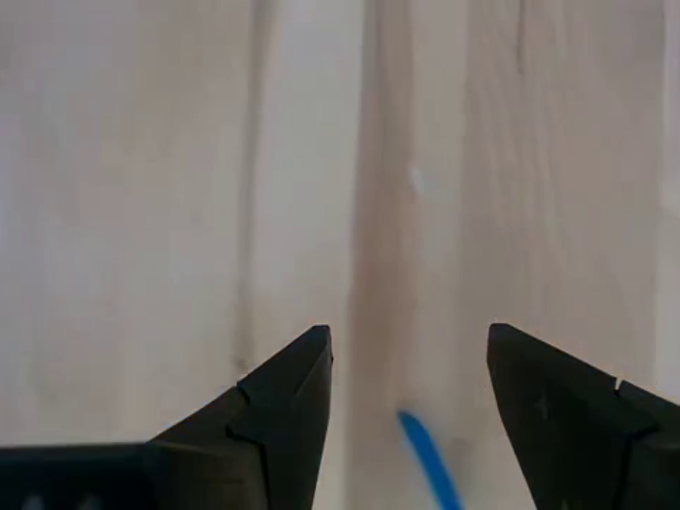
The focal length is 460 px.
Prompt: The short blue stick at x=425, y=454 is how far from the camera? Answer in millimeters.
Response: about 195 millimeters

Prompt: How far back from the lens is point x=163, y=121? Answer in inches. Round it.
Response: about 8 inches

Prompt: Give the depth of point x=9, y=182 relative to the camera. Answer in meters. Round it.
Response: about 0.20 meters

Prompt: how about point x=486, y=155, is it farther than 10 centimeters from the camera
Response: yes

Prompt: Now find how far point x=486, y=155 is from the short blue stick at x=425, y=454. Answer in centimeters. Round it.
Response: about 13 centimeters

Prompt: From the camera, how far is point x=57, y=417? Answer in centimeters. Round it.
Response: about 19 centimeters

